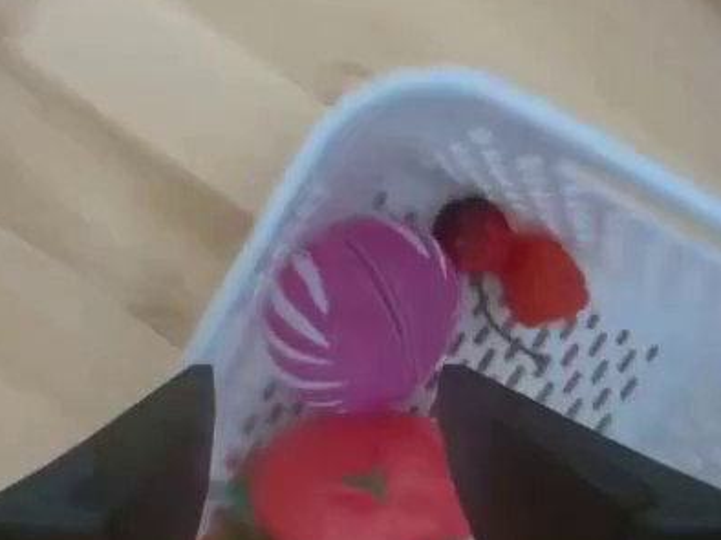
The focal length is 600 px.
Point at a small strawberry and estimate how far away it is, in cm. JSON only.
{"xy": [473, 229], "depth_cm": 17.4}
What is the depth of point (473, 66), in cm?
18.2
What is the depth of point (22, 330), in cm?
20.8
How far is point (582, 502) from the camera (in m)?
0.066
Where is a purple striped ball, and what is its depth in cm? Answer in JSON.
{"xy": [366, 290], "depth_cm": 14.8}
